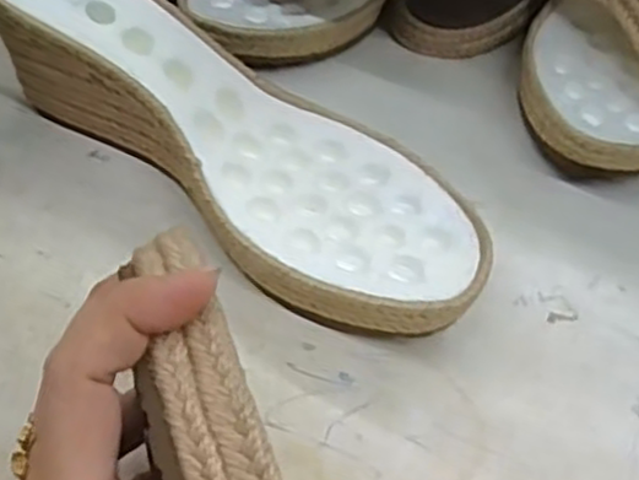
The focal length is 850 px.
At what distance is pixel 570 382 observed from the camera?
1.062ft

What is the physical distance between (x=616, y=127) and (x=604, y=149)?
0.021m

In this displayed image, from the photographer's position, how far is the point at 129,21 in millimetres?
346

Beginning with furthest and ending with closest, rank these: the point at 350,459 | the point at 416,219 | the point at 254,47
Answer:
the point at 254,47
the point at 416,219
the point at 350,459

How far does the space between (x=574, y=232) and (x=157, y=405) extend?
238mm

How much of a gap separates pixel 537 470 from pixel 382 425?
5.3cm

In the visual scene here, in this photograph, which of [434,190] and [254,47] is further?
[254,47]

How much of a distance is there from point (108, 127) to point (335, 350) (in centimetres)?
13.8

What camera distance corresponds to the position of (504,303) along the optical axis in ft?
1.136

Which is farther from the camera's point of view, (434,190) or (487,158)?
(487,158)

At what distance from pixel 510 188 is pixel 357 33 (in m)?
0.110

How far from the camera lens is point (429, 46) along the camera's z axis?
444 mm

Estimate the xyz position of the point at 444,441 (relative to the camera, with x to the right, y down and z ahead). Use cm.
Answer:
(4.2, 6.9, 29.8)

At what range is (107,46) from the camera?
33.3 cm

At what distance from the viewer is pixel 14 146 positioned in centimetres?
36.5

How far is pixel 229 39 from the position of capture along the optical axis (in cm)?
39.1

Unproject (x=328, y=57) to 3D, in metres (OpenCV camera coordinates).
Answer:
(0.003, -0.092, 0.426)

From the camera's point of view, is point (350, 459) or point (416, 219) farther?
point (416, 219)

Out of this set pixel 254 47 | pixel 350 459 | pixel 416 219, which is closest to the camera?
pixel 350 459

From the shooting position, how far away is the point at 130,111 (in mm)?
339

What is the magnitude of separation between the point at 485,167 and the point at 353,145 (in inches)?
2.76

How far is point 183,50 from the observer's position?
0.352 m

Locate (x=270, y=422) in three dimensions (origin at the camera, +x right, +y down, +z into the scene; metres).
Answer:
(-0.018, 0.063, 0.291)
